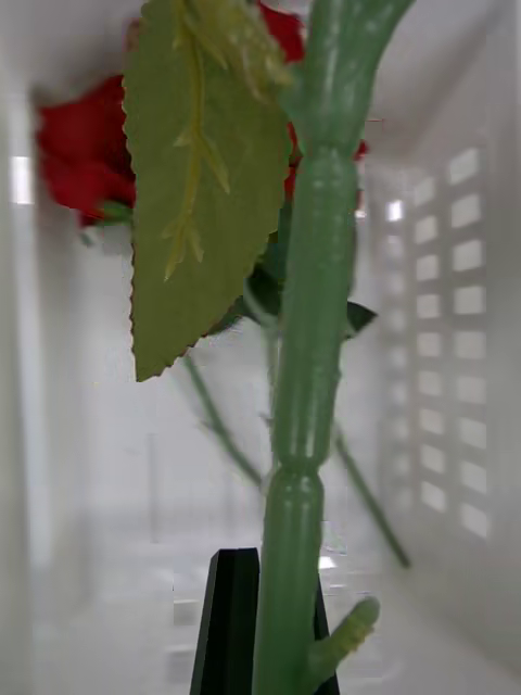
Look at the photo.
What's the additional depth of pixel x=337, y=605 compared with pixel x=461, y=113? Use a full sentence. Taking pixel x=461, y=113 as the reference, pixel x=337, y=605 is farther away by 0.042 m.
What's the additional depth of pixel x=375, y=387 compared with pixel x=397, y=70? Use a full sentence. Taking pixel x=397, y=70 as the reference, pixel x=375, y=387 is farther away by 0.062 m.
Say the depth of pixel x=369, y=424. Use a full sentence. The photo places pixel x=369, y=424 at a depth of 0.303 m.
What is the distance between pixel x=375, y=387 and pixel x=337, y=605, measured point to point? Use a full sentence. The distance from pixel x=375, y=387 to pixel x=337, y=605 is 0.148 m.
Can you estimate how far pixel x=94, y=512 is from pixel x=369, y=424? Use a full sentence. A string stretched from pixel x=369, y=424 to pixel x=94, y=512 would measure 0.198 m.
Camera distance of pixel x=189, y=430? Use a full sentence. The camera's distance to pixel x=189, y=430 comes out to 0.291 m.
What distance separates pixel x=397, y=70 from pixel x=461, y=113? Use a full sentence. The vector from pixel x=397, y=70 to pixel x=461, y=113 has a length of 0.044 m.
